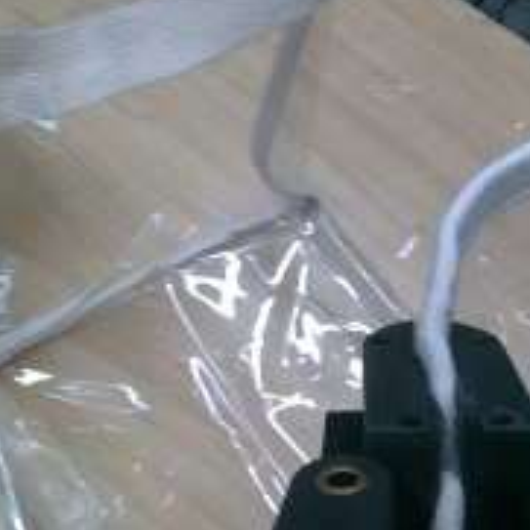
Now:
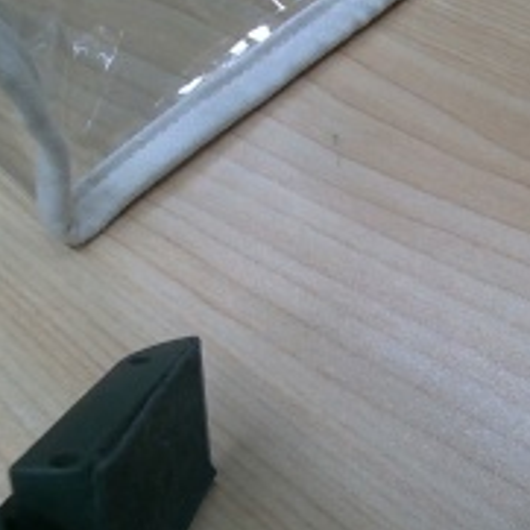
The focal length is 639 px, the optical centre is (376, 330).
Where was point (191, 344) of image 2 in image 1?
on the gripper
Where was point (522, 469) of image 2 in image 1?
out of view
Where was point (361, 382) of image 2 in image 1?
out of view
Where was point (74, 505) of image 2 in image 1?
on the gripper
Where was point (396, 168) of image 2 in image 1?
out of view
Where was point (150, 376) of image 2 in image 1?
on the gripper
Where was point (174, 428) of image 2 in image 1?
on the gripper
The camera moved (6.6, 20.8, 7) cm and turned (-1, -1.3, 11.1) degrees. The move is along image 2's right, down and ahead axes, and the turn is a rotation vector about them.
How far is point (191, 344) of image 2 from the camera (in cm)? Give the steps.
Same point in image 1: it moves with the camera, so can't triangulate
Estimated depth ≈ 8.6 cm
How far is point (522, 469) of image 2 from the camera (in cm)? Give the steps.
Same point in image 1: out of view, so can't triangulate
Estimated depth ≈ 11.0 cm
